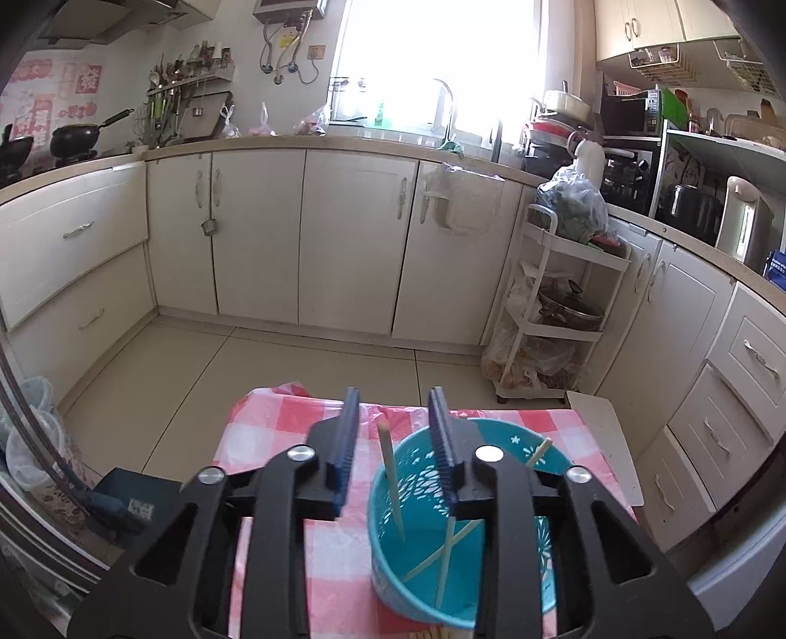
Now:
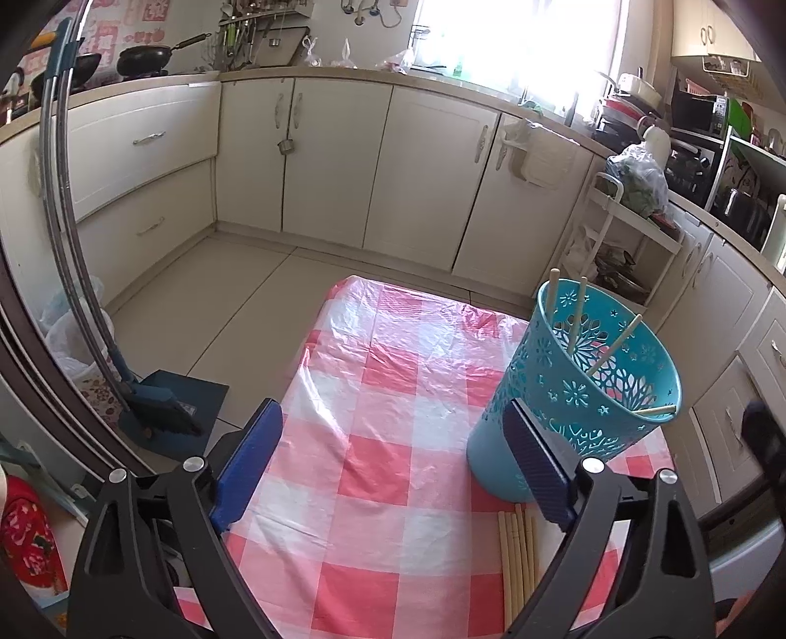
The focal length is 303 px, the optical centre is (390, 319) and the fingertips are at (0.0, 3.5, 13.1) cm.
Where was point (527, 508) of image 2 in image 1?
[444, 626]
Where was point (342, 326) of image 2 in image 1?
[239, 456]
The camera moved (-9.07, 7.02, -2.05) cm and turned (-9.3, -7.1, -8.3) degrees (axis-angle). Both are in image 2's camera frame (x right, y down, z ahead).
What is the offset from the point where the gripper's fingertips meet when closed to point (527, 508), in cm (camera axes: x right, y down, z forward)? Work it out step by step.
Match in image 1: (444, 626)
Lens distortion: too large to triangulate
Estimated depth ~ 21.0 cm
Right of the camera ~ 12.1 cm
Down from the camera ~ 16.7 cm
From the fingertips = (right, down, depth) - fingertips = (12.1, 16.7, 21.0) - (0.0, 3.5, 13.1) = (12.1, 13.2, 7.9) cm
Between the fingers? no
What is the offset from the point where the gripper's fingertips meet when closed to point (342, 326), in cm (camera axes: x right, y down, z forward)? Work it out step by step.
Match in image 1: (239, 456)
Lens distortion: too large to triangulate
Estimated depth ~ 33.6 cm
Right of the camera = (x - centre x) * depth / focal length = (342 - 390) * 33.6 / 303 = -5.3 cm
Down from the camera = (y - centre y) * depth / focal length = (326 - 319) * 33.6 / 303 = 0.8 cm
From the fingertips = (right, down, depth) - fingertips = (-5.3, 0.8, 33.6) - (0.0, 3.5, 13.1) = (-5.3, -2.7, 20.5) cm
Between the fingers? no
